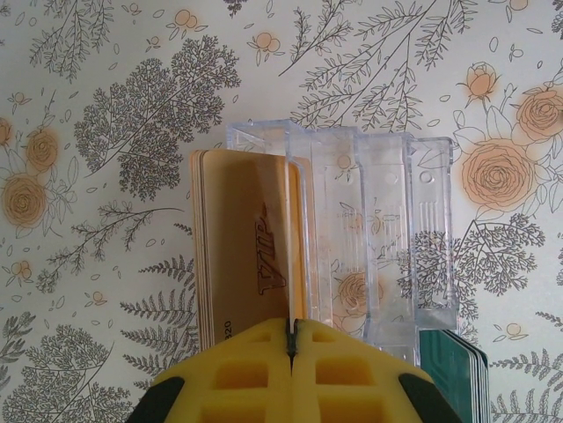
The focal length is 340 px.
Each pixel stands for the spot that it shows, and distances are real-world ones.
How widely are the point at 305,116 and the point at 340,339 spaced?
6.52 inches

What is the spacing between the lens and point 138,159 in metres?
0.239

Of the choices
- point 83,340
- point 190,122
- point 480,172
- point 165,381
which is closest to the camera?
point 165,381

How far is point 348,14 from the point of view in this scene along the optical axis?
21.1cm

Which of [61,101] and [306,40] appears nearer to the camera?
[306,40]

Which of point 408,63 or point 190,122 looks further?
point 190,122

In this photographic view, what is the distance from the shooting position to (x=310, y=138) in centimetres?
21.5

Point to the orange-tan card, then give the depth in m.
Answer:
(237, 256), 0.106 m

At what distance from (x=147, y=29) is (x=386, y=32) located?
16.0 centimetres

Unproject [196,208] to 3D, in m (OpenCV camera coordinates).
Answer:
(-0.027, -0.001, 0.106)

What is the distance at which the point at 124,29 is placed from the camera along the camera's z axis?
9.36 inches

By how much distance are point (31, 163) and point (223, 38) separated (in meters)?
0.171

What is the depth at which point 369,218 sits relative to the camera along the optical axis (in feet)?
0.697

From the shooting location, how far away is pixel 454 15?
0.657ft

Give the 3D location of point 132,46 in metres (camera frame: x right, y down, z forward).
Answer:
(-0.106, -0.116, 0.237)

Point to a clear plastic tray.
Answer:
[383, 220]

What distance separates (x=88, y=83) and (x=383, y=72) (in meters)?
0.205

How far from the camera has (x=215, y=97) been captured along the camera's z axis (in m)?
0.227

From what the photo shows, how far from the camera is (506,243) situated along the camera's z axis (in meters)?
0.199
